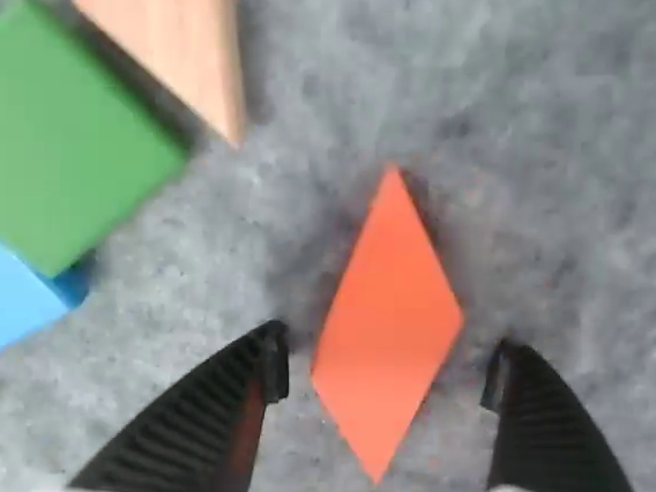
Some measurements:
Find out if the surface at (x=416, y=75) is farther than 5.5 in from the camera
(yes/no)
no
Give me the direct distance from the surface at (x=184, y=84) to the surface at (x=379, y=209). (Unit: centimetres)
4.3 cm
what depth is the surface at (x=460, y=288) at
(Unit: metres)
0.114 m
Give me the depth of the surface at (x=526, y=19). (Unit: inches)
3.5 in
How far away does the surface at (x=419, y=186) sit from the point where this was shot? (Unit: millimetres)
105 mm
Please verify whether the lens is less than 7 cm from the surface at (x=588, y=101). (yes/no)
no
